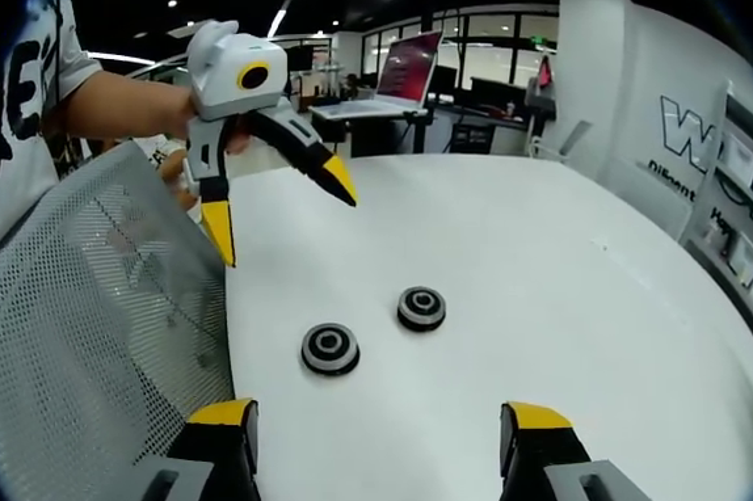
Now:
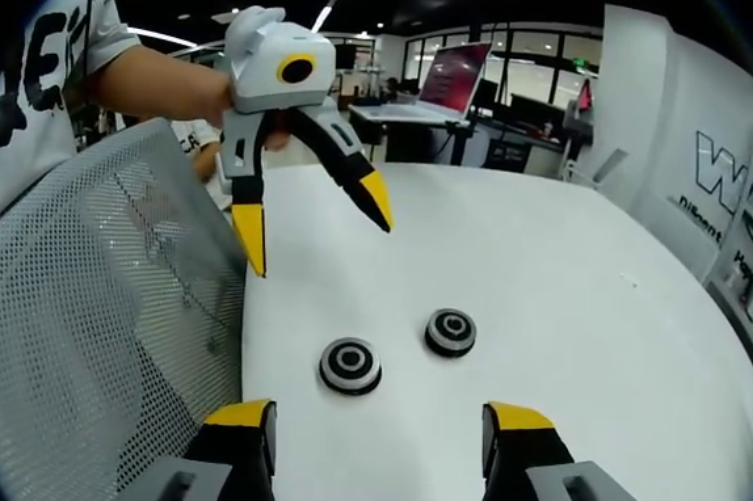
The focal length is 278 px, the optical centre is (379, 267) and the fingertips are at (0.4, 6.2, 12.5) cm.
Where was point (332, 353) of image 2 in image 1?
[312, 338]
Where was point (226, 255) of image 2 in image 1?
[206, 265]
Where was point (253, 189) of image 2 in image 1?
[219, 188]
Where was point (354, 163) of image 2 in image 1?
[315, 152]
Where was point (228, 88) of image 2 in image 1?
[191, 101]
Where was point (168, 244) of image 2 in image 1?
[152, 261]
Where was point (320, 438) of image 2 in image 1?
[308, 419]
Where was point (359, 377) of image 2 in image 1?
[338, 357]
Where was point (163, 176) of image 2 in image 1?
[140, 197]
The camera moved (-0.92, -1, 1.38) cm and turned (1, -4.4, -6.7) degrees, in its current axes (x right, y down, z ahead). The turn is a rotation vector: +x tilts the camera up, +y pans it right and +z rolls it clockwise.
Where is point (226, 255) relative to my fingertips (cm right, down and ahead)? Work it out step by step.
In image 1: (206, 265)
Lens distortion: too large to triangulate
Depth ~ 27.8 cm
Right of the camera ~ -17.2 cm
Down from the camera ~ -1.4 cm
Offset = (right, down, depth) - fingertips = (-17.2, -1.4, 27.8) - (0.4, 6.2, 12.5) = (-17.6, -7.6, 15.3) cm
Between the fingers? no
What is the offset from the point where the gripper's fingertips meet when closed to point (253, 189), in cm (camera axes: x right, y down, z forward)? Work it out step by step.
In image 1: (219, 188)
Lens distortion: too large to triangulate
Depth ~ 17.5 cm
Right of the camera ~ -8.8 cm
Down from the camera ~ -5.4 cm
Offset = (right, down, depth) - fingertips = (-8.8, -5.4, 17.5) - (0.4, 6.2, 12.5) = (-9.2, -11.6, 5.0) cm
Between the fingers? no
